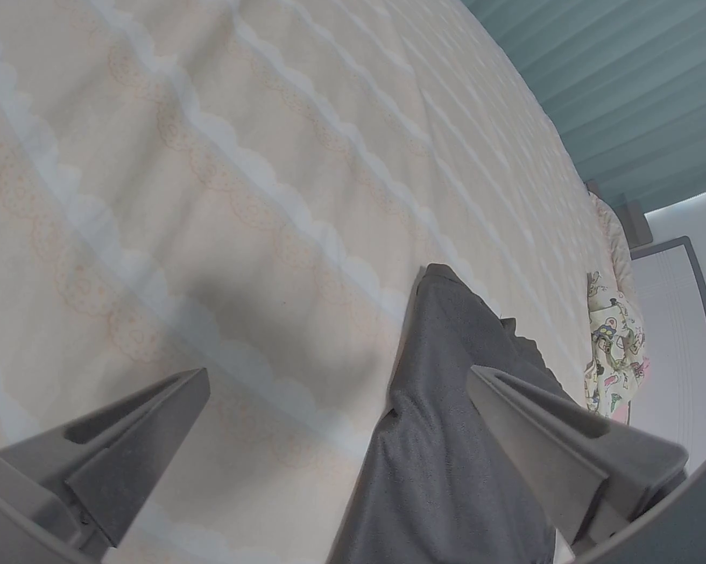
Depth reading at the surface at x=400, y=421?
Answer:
around 14.8 centimeters
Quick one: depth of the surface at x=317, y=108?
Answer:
around 16.1 centimeters
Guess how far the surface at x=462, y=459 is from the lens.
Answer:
around 16.2 centimeters
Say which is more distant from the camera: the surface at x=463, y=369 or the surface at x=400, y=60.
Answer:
the surface at x=400, y=60
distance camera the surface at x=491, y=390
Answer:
around 8.4 centimeters
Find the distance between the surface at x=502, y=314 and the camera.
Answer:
around 25.7 centimeters
